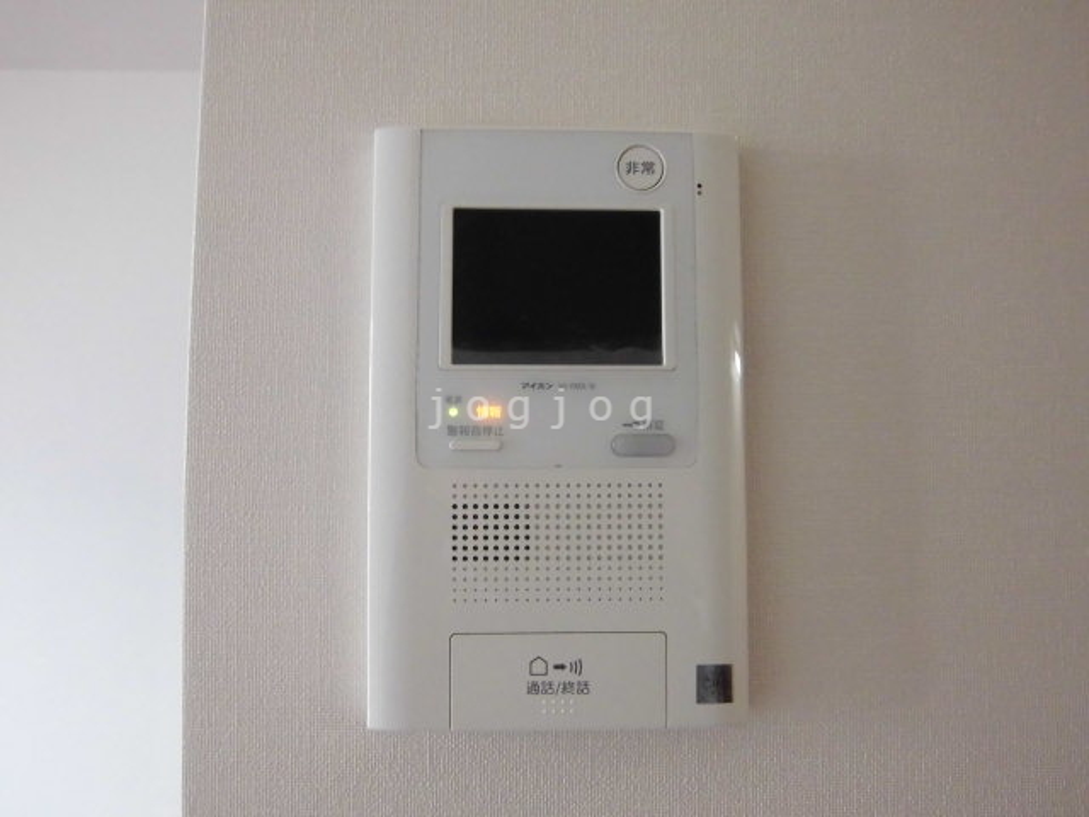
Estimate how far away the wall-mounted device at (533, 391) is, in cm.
31.0
